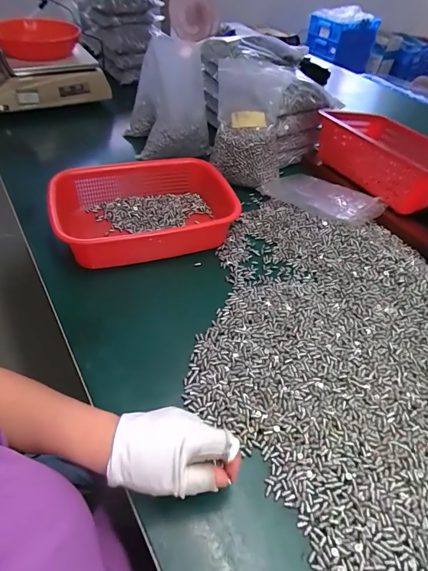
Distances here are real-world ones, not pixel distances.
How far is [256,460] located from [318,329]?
0.192 m

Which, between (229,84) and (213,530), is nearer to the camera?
(213,530)

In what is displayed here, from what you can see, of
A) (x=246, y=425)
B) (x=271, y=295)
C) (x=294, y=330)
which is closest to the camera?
(x=246, y=425)

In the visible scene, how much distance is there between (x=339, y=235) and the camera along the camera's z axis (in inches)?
23.78

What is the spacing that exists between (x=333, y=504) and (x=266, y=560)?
0.272 ft

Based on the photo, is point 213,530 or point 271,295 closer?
point 213,530

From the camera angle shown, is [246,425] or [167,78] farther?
[167,78]

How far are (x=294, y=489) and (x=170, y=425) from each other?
0.480ft

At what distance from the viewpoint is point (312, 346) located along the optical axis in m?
0.466

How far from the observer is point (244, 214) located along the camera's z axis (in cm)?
67.3

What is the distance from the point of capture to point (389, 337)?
1.583 ft

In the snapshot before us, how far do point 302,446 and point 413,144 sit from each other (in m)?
0.760

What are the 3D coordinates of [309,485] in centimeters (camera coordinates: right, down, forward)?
(9.6, 20.0, 36.3)

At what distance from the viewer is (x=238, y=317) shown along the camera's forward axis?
0.507 m

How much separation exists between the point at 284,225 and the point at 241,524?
461 mm

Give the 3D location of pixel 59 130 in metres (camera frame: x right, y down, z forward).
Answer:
(-0.378, -0.380, 0.888)

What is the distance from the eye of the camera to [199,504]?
35.2 centimetres

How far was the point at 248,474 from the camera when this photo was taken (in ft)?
1.218

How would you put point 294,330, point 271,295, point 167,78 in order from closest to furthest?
point 294,330 → point 271,295 → point 167,78

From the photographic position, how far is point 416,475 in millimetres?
376

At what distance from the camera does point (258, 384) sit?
1.403 ft

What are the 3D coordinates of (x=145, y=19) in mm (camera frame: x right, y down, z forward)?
(-211, -818, 1114)

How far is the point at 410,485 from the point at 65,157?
934 millimetres
